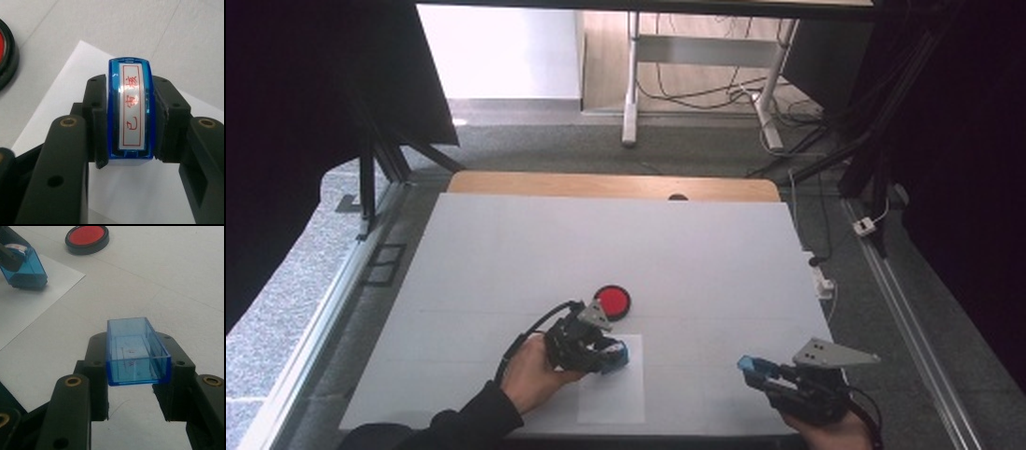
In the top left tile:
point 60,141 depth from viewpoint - 0.068m
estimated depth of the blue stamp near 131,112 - 0.099m
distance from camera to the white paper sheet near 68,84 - 0.147m
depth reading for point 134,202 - 0.130m
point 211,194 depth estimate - 0.061m
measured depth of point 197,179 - 0.077m
